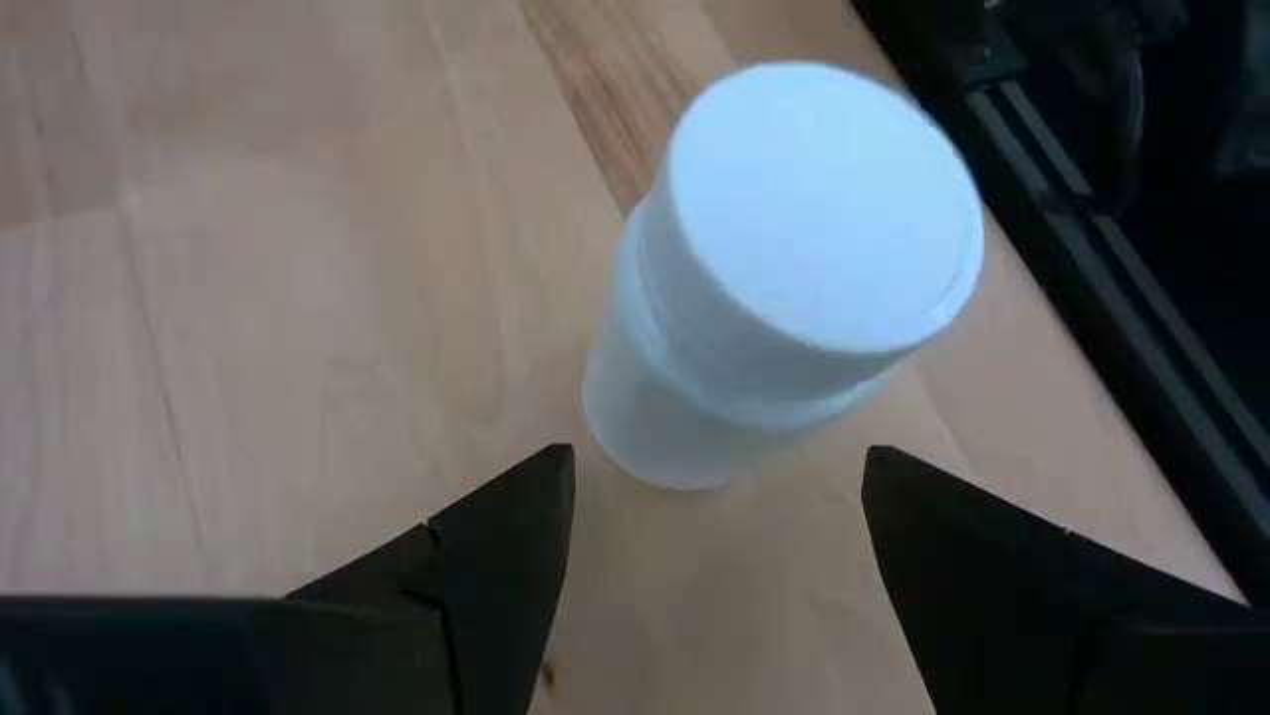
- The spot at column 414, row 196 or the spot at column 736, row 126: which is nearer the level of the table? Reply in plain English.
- It's the spot at column 414, row 196.
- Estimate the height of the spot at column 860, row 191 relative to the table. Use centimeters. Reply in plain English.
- Its height is 7.0 centimeters.
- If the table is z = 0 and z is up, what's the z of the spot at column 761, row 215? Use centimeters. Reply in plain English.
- Its height is 7.0 centimeters.
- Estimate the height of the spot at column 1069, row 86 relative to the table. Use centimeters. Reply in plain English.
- Its height is 1.6 centimeters.
